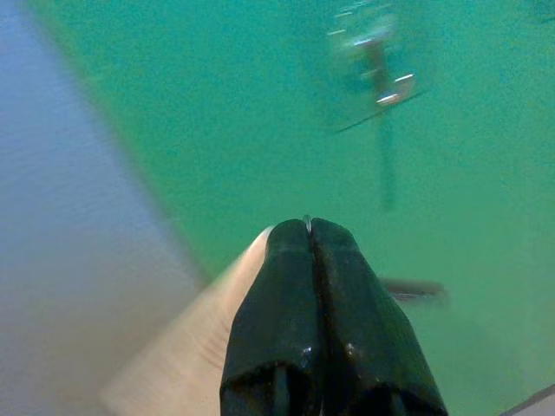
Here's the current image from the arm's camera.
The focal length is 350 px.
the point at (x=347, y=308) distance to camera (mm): 60
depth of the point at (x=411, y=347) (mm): 60
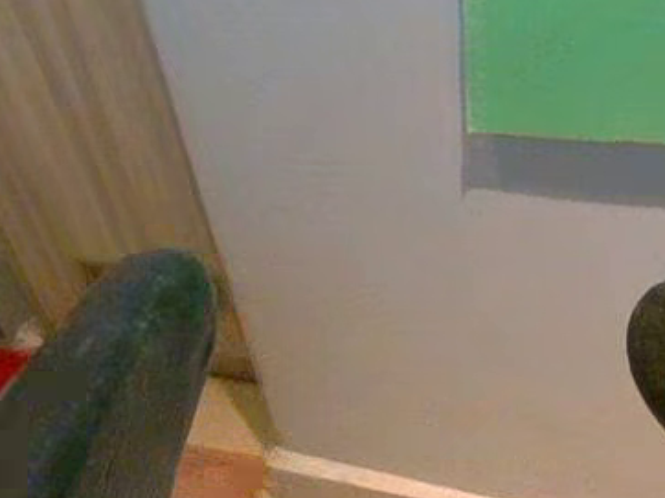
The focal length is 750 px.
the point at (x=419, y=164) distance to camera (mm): 611
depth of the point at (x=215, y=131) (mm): 680
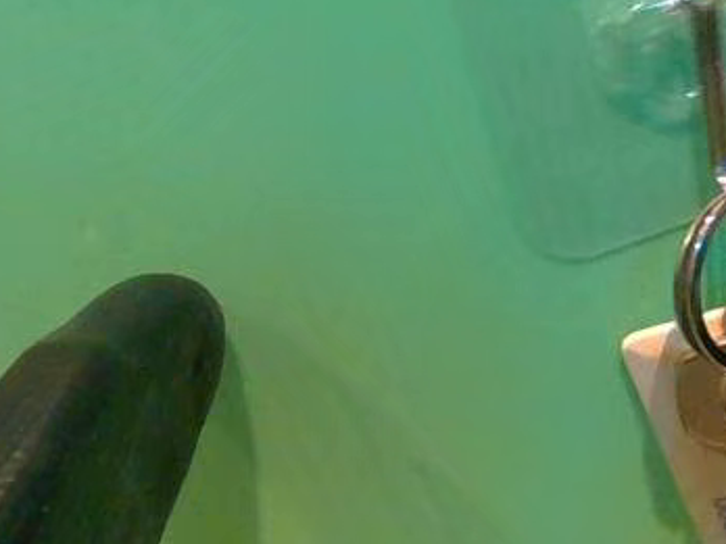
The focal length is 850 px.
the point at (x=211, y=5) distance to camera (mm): 100
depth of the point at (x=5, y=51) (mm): 101
